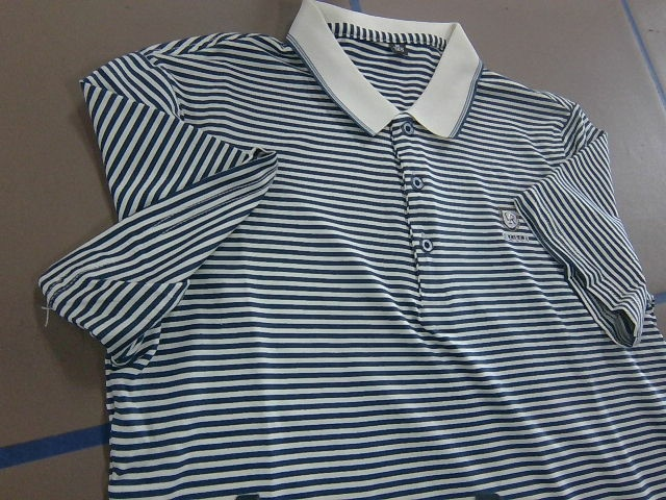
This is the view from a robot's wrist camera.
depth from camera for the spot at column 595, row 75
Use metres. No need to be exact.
approx. 0.53 m
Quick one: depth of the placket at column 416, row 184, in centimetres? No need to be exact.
approx. 38 cm
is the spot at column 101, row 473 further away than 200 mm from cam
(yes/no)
yes
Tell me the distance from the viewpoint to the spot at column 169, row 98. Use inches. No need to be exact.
approx. 12 in
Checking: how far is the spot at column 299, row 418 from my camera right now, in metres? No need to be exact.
approx. 0.29 m
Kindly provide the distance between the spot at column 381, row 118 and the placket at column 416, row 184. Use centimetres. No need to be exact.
approx. 6 cm
